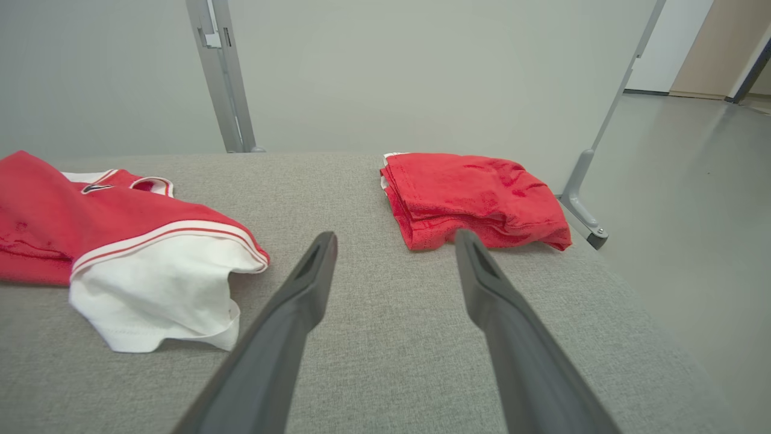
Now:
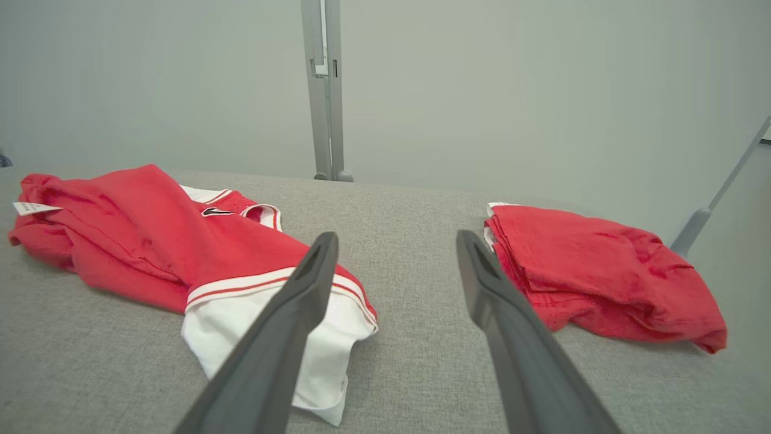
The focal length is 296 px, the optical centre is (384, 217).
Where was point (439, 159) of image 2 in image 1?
[350, 126]
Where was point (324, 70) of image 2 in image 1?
[216, 40]
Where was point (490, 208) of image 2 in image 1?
[385, 159]
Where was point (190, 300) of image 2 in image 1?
[74, 269]
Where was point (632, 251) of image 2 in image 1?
[495, 177]
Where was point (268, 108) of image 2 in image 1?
[159, 86]
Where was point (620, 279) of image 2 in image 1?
[480, 198]
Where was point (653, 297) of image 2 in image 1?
[504, 208]
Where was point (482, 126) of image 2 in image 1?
[386, 90]
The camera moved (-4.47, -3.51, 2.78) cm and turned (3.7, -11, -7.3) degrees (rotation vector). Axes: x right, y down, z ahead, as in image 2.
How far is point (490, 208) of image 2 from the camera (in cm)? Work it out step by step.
Same point in image 1: (385, 159)
Lens distortion: small
With the camera's turn undone = (385, 159) rotated by (-3.7, 11, 7.3) degrees = (448, 182)
Shift in x = 448 - 490 = -42 px
Pixels from centre = 448 - 384 = 64 px
Depth = (focal length × move right - pixels from centre × move ahead) / shift = (296 × (-4.47) - 64 × 2.78) / (-42) = (-1323.12 - 177.92) / (-42) = -1501.04 / (-42) = 35.7 cm
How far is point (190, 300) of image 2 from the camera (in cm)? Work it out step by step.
Same point in image 1: (74, 269)
Lens distortion: too large to triangulate
Depth by eye ≈ 21.2 cm
